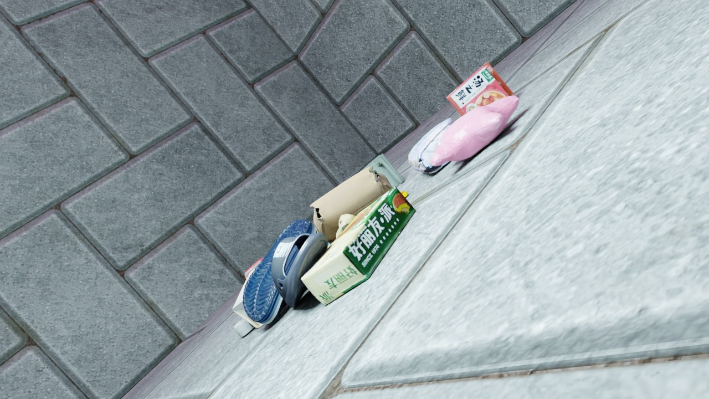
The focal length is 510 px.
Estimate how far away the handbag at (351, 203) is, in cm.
117.4
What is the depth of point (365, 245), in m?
0.850
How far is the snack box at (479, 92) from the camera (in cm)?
115.8
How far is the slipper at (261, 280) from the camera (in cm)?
111.0
